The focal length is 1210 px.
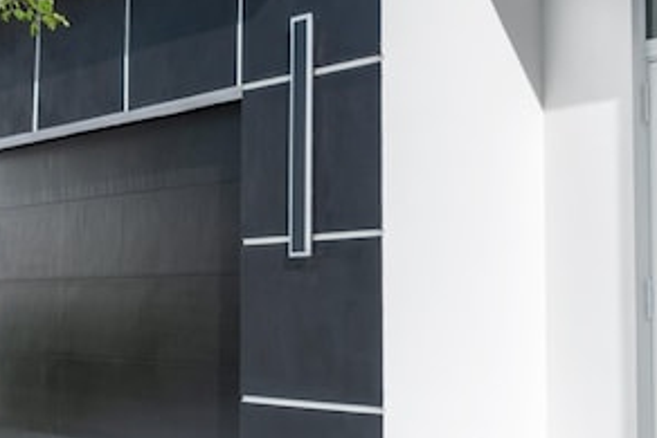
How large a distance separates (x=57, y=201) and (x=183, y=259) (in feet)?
4.89

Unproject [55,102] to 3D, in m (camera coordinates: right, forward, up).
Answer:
(-1.69, 7.63, 0.72)

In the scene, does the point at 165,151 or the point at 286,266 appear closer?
the point at 286,266

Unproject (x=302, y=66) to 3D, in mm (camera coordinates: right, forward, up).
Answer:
(-121, 5794, 730)

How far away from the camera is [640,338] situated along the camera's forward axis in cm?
572

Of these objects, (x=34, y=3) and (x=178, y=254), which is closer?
(x=34, y=3)

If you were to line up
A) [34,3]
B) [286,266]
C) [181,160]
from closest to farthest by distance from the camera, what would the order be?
1. [34,3]
2. [286,266]
3. [181,160]

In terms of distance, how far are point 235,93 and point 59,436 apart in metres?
2.89

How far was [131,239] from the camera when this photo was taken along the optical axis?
7361 millimetres

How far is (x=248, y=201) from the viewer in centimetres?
609

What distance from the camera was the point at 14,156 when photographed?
853cm

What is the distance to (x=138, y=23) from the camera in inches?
272

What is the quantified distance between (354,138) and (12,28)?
11.4 feet

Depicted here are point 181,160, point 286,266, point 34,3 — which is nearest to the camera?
point 34,3

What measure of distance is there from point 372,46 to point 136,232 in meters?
2.47

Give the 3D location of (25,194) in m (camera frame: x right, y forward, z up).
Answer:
(-2.05, 8.39, 0.17)

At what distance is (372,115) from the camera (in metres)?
5.44

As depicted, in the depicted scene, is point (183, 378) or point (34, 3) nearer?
point (34, 3)

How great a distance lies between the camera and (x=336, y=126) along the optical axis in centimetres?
563

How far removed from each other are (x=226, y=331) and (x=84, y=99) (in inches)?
70.0

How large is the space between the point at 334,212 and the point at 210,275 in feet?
4.36

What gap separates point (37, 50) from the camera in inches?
308

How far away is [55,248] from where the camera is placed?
8.06 meters
